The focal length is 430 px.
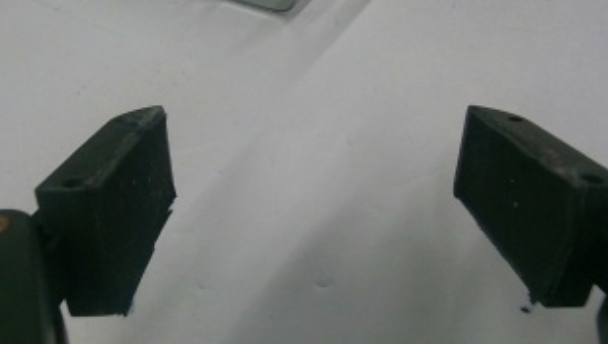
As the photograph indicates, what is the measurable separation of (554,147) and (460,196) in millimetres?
35

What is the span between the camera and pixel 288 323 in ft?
0.38

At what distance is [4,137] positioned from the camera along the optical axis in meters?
0.19

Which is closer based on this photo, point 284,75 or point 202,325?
point 202,325

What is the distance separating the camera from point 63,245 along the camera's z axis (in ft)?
0.24

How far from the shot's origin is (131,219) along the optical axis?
0.279 feet

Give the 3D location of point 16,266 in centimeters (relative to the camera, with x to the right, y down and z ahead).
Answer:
(-4.2, 1.4, 6.0)

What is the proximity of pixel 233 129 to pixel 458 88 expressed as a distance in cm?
8.0

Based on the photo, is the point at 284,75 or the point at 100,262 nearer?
the point at 100,262

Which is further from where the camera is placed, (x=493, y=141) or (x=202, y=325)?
(x=202, y=325)

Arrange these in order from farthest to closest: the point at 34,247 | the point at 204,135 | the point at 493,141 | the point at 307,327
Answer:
the point at 204,135 > the point at 307,327 > the point at 493,141 > the point at 34,247

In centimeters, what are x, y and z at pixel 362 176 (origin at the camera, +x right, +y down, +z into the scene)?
(1.8, 0.1, 13.2)

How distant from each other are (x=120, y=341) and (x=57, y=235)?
0.07m

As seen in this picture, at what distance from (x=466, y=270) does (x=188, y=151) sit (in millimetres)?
102

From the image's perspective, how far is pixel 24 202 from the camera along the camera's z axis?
0.17 metres

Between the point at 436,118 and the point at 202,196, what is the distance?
0.268 feet

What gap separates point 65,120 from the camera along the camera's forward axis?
0.19 m

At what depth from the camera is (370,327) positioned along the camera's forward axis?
0.11 metres

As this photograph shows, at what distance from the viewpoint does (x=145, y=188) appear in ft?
0.30

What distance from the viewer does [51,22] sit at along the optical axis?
0.24 meters

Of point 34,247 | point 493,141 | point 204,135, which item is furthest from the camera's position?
point 204,135

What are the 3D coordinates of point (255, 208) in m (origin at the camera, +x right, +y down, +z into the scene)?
(-0.016, 0.012, 0.136)

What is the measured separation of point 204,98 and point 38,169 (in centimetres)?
7.6
